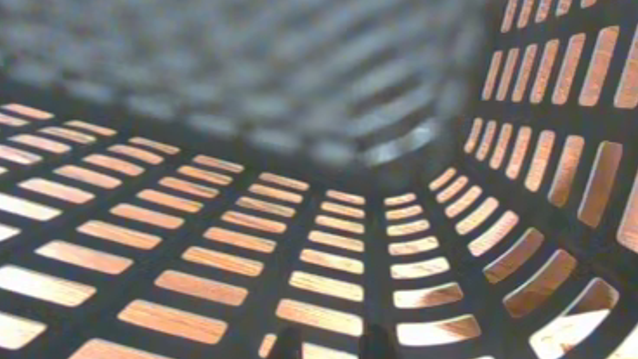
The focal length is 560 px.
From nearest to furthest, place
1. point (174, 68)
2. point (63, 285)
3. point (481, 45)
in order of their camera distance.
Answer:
point (63, 285) < point (481, 45) < point (174, 68)

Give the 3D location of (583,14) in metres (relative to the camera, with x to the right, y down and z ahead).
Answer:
(0.092, -0.057, 0.189)

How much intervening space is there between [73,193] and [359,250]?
113mm

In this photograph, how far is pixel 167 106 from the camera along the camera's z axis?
0.32 metres

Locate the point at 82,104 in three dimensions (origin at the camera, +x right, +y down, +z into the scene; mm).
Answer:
(-137, -43, 329)

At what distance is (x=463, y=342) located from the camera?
15.7 cm

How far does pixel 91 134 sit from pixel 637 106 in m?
0.25

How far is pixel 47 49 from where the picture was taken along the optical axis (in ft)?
1.07

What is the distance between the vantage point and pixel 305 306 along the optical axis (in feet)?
0.56

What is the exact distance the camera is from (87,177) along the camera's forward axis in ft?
0.78

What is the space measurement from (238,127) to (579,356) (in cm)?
23.2

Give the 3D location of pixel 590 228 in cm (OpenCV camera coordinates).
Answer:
(7.4, 1.3, 15.2)

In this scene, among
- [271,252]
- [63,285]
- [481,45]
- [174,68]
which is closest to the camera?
[63,285]

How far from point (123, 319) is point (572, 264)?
4.66 inches

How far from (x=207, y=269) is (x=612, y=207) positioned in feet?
0.39

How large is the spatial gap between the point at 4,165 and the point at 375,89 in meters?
0.18

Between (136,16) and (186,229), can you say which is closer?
(186,229)

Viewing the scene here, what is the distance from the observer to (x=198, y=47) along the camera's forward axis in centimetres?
31.8

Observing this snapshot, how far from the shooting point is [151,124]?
1.072ft

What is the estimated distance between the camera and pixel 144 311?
0.15m

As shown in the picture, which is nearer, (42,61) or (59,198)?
(59,198)

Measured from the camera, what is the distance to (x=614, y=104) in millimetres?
155

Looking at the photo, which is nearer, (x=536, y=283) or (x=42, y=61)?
(x=536, y=283)
